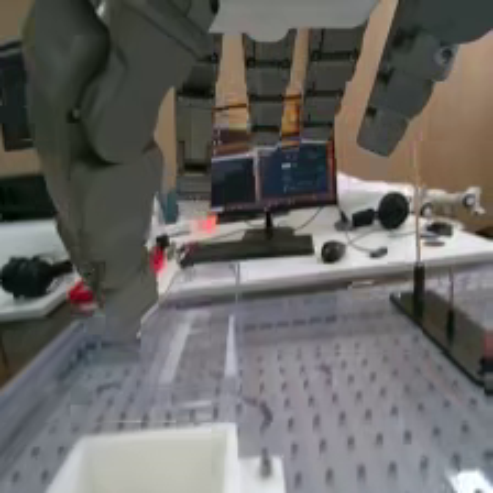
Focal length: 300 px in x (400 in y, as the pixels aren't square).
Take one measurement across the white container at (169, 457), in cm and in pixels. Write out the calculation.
Actual size ≈ 15.1 cm
Opposite edges: (67, 457), (280, 457)
Size in the image = 280 - 67 = 213 px
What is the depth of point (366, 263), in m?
0.822
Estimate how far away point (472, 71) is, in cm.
252.8
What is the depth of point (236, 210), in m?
1.142
